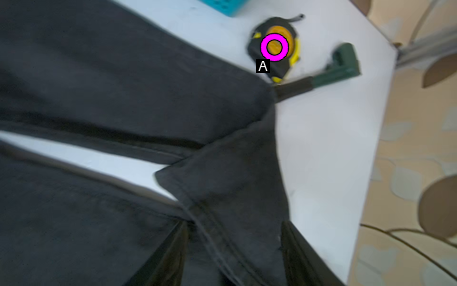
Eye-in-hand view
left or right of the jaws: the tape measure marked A Right.
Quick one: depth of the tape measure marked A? It's roughly 22.4 centimetres from the lens.
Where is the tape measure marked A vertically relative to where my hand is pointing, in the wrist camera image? You need 9.4 centimetres up.
